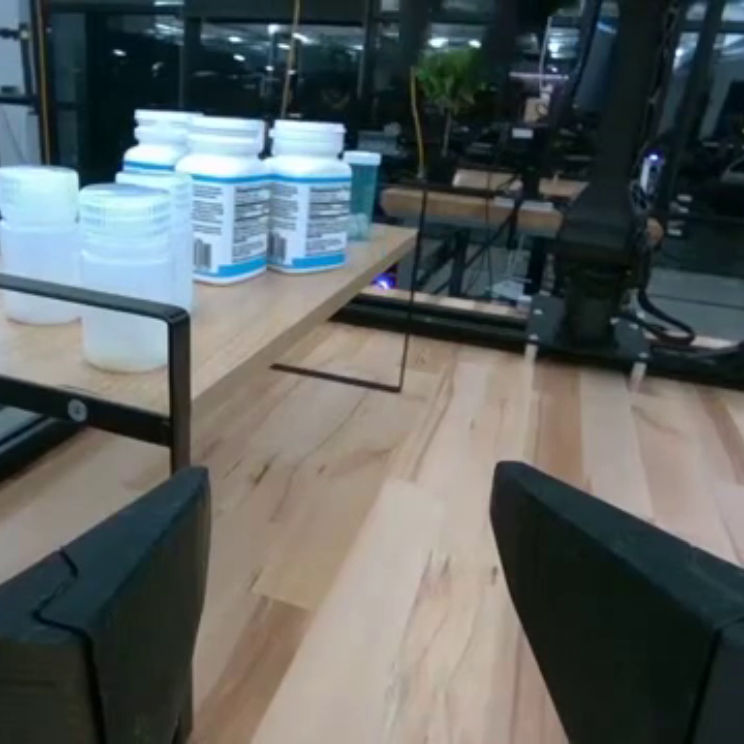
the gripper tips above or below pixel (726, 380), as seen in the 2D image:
below
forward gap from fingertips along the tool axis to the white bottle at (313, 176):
11.4 inches
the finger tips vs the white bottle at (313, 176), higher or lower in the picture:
lower
